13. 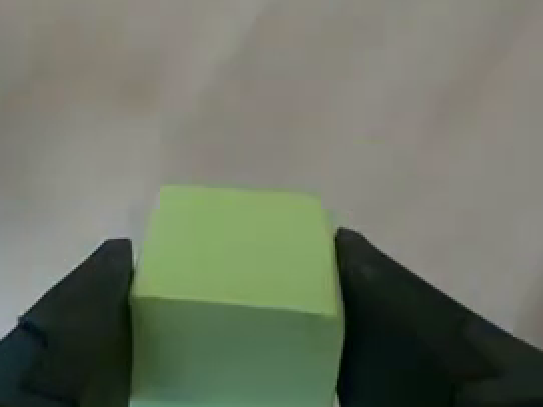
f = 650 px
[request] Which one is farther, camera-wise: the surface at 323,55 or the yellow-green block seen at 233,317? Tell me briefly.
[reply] The surface at 323,55 is deeper.
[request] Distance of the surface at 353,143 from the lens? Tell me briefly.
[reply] Around 19.8 cm.
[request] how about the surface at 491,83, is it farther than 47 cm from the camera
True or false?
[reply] False.
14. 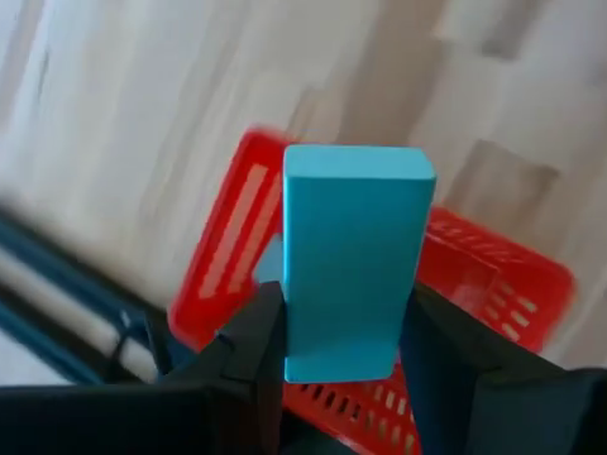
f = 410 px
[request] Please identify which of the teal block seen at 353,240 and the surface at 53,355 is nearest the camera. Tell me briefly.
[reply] I'd say the teal block seen at 353,240.
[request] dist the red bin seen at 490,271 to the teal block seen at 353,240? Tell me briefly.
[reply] Best guess: 15.7 cm.
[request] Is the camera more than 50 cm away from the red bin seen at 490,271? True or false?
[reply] False.
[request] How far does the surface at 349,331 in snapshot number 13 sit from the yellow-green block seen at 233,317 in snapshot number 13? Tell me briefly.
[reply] I'd say 1.5 cm.
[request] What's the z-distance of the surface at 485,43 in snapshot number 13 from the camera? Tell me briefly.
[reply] It's about 20.7 cm away.
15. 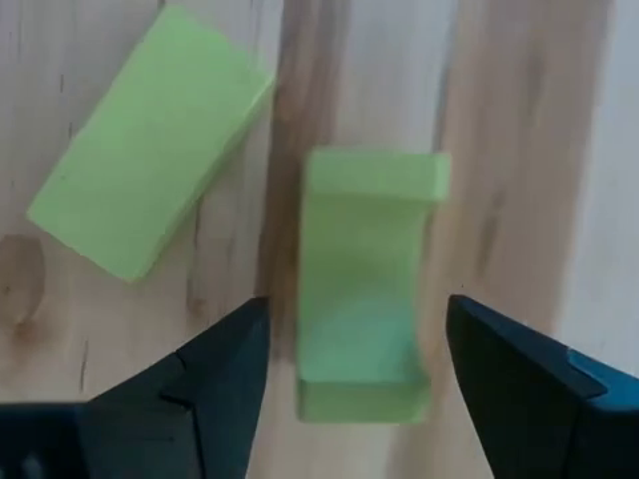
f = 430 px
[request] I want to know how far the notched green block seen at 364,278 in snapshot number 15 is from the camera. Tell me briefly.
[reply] Estimated at 10.6 cm.
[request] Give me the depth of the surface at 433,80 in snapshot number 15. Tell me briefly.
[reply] Looks like 11.6 cm.
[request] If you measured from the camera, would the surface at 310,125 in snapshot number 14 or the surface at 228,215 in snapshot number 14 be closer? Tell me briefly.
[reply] The surface at 228,215 in snapshot number 14 is nearer the lens.
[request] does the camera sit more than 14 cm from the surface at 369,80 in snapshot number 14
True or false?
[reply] True.
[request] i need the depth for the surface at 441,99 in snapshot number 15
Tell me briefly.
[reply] It's roughly 11.6 cm from the lens.
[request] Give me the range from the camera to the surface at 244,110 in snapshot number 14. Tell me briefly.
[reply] 25.3 cm.
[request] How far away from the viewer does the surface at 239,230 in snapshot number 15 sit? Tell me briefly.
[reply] 11.8 cm, roughly.
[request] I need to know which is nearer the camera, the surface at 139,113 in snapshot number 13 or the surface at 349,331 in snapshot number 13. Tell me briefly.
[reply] It's the surface at 349,331 in snapshot number 13.
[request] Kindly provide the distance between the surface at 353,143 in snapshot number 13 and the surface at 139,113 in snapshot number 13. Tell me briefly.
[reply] About 6.6 cm apart.
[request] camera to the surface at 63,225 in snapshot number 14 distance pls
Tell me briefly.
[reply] I'd estimate 30.1 cm.
